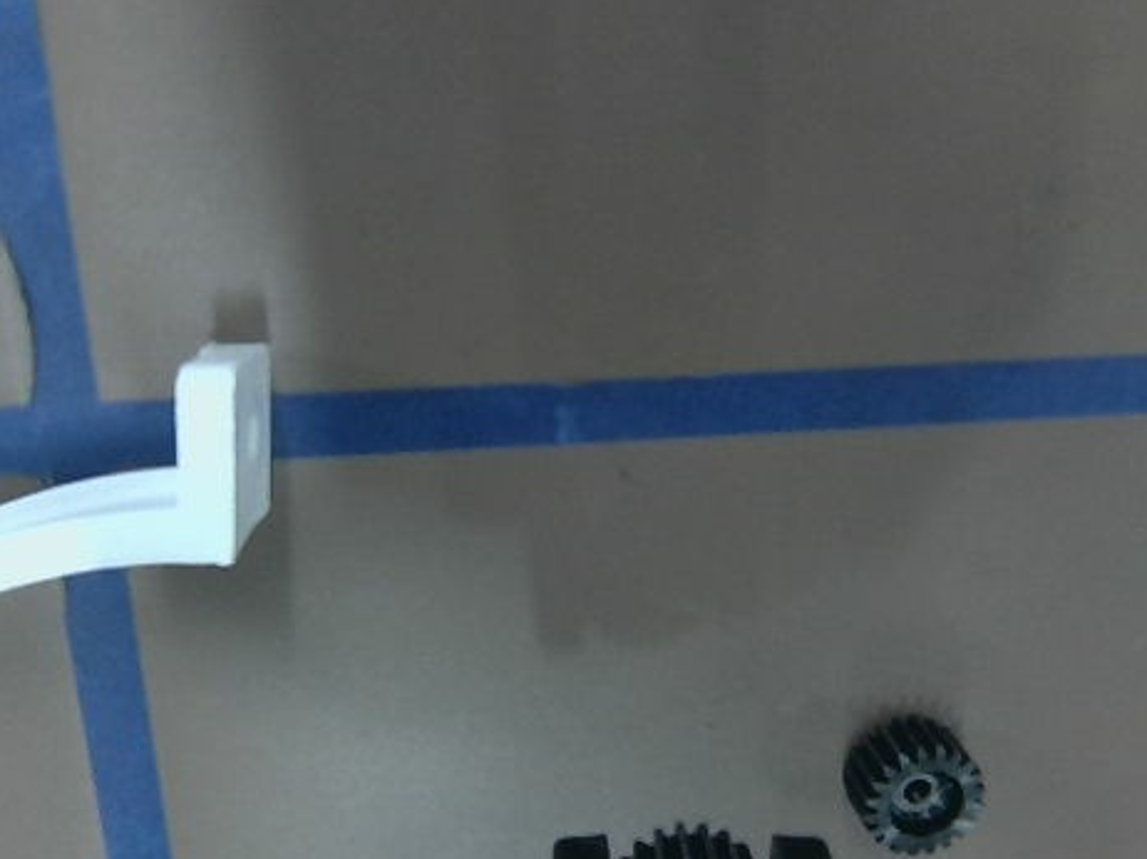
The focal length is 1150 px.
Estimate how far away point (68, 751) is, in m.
0.176
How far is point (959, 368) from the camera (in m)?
0.178
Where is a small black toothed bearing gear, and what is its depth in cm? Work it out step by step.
Pixel: (917, 788)
Edge pixels: (876, 727), (952, 841)
Size in the image = √((952 - 876)² + (841 - 727)²) = 137 px
Physical size ≈ 2.3 cm
Distance from the camera = focal length × physical size / size in the image = 1150 × 2.3 / 137 = 19.3 cm
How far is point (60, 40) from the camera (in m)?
0.144
